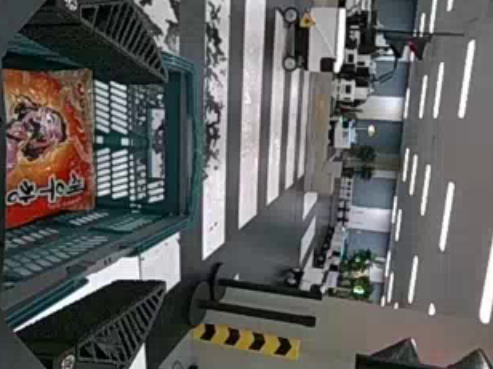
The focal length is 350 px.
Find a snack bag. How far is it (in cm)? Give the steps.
Pixel: (47, 96)
Endpoints: (48, 72), (50, 214)
Apparent size = sqrt((50 - 48)^2 + (214 - 72)^2) = 142 px
Actual size ≈ 15.0 cm
Distance = focal length * actual size / apparent size = 350 * 15.0 / 142 = 37.0 cm
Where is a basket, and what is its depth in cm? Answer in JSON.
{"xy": [63, 246], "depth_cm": 32.5}
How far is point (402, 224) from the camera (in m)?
11.31
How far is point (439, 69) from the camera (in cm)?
819.4
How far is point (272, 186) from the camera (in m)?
4.37
